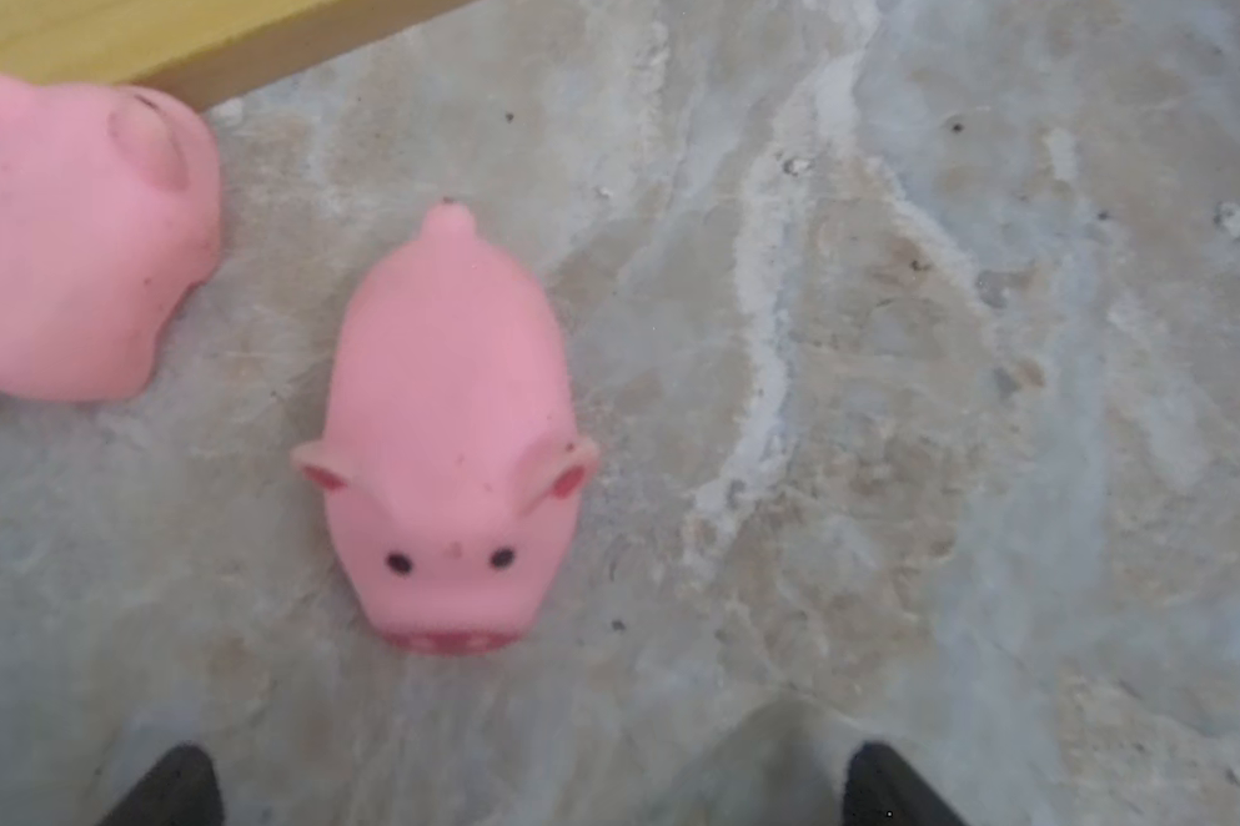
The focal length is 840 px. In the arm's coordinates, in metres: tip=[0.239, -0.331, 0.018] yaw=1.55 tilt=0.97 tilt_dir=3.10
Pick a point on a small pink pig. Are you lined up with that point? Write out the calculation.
Small pink pig: pixel (73, 241)
Spot straight below the gripper: (525, 795)
Error right in the picture ≈ -0.056 m
Error up in the picture ≈ 0.057 m
Picture right, in the arm's axes = (cos(yaw), sin(yaw)) = (cos(1.55), sin(1.55)) = (0.021, 1.000)
Picture up, in the arm's axes = (-sin(yaw), cos(yaw)) = (-1.000, 0.021)
Move = error right × picture right + error up × picture up = -0.056 × (0.021, 1.000) + 0.057 × (-1.000, 0.021) = (-0.058, -0.055) m
Target = tip + move = (0.239, -0.331) + (-0.058, -0.055) = (0.181, -0.386) m
Distance to move = √((-0.058)² + (-0.055)²) = 0.080 m
Lined up (within 0.02 m)? 0.080 ≥ 0.02, so no
